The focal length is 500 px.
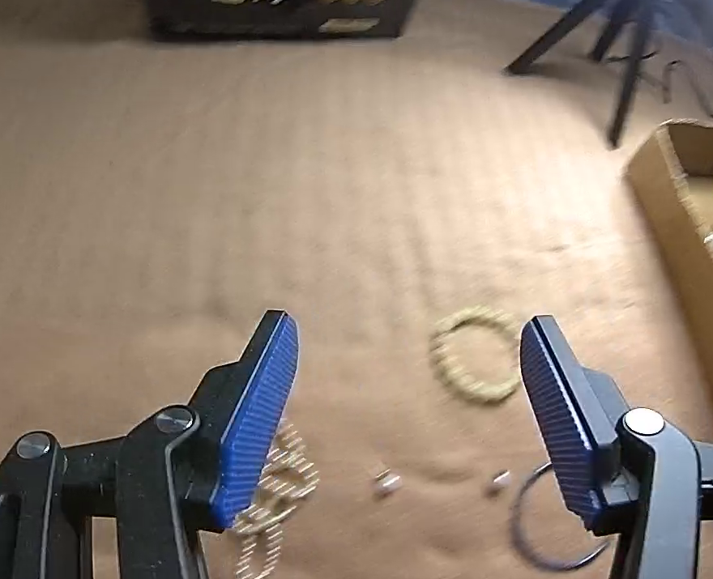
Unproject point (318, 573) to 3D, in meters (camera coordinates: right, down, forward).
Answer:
(-0.023, 0.151, 0.232)

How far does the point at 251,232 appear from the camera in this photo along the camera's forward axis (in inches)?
12.34

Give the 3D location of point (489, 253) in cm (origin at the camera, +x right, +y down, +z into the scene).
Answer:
(9.1, -2.3, 33.2)

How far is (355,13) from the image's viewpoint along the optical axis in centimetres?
38.4

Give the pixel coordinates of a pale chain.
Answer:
(274, 504)

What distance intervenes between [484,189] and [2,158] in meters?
0.373

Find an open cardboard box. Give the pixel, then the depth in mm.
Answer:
[671,204], 319 mm

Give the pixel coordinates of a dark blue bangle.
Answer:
[554,520]

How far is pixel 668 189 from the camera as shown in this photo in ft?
1.051

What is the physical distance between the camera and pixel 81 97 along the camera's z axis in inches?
13.28

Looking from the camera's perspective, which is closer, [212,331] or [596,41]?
[212,331]

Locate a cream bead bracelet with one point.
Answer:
(473, 353)

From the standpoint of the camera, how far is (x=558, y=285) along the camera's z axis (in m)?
0.328

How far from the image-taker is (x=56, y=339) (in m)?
0.261

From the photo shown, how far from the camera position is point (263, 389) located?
0.331 feet

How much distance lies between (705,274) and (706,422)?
0.360ft

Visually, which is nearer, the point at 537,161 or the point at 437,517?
the point at 437,517

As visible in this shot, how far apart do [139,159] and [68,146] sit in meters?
0.062

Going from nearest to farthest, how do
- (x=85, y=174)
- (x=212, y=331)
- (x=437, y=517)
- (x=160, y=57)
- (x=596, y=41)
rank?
(x=437, y=517) → (x=212, y=331) → (x=85, y=174) → (x=160, y=57) → (x=596, y=41)

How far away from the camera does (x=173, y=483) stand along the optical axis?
7.0 centimetres

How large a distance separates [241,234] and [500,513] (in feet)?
0.751
